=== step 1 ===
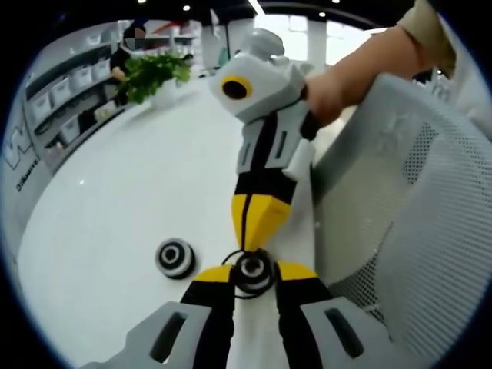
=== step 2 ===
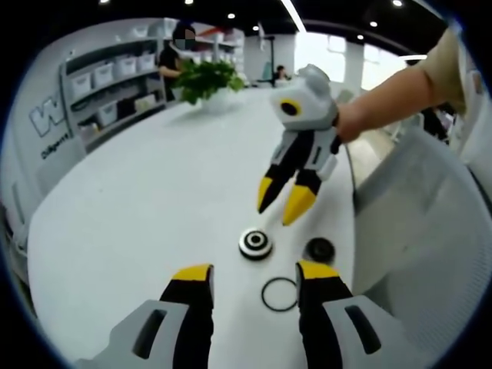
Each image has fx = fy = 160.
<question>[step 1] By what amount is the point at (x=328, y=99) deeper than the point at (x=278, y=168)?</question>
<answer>0.9 inches</answer>
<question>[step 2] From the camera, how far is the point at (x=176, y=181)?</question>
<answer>12.8 inches</answer>
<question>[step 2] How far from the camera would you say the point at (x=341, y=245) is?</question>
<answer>7.9 inches</answer>
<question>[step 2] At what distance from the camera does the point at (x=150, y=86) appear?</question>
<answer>73.7 inches</answer>
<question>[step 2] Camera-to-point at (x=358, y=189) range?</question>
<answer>10.8 inches</answer>
